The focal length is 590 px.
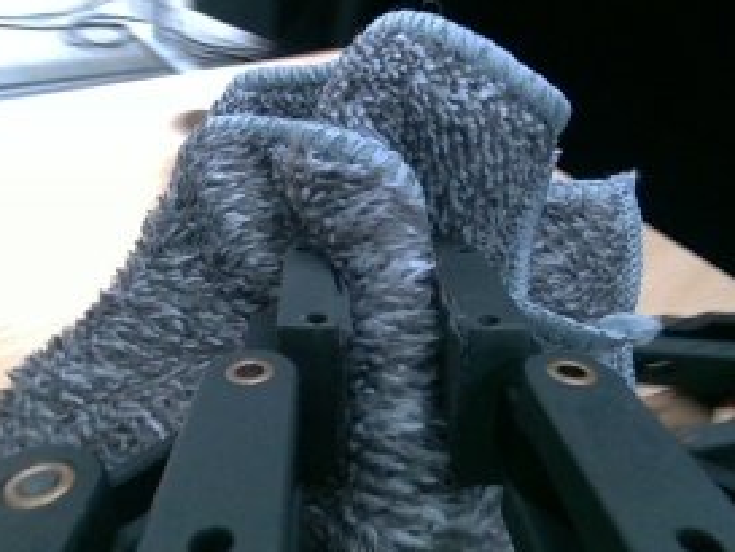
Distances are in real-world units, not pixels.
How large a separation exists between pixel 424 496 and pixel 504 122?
0.073 m

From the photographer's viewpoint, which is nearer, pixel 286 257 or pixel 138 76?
pixel 286 257

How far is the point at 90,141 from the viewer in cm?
41.3

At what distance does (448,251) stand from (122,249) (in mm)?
281

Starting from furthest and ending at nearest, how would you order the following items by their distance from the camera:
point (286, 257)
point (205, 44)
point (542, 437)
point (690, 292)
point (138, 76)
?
point (205, 44)
point (138, 76)
point (690, 292)
point (286, 257)
point (542, 437)

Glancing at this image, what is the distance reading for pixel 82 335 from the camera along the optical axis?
0.110 m

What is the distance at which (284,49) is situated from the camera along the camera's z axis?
188.8 cm

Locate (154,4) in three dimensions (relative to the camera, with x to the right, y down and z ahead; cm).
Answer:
(-71.6, -91.4, 195.4)

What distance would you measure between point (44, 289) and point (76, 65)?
5.955 feet

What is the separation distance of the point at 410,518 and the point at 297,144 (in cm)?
6.7

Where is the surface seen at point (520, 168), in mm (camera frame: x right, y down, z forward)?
(32, -22, 123)

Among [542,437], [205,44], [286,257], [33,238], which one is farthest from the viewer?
[205,44]

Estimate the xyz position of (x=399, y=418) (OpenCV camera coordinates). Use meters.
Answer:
(0.005, 0.022, 0.091)

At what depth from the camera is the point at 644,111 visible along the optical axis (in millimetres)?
1039

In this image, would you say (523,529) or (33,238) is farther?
(33,238)

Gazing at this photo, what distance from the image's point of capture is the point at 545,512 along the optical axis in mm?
72

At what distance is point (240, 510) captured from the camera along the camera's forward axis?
0.175ft

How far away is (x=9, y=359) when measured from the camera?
0.265 meters

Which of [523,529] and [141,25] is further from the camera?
[141,25]

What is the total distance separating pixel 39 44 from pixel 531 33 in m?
1.545

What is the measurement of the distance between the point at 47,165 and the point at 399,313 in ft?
1.212

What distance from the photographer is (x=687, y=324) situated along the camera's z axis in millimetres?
255

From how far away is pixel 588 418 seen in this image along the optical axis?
2.67 inches
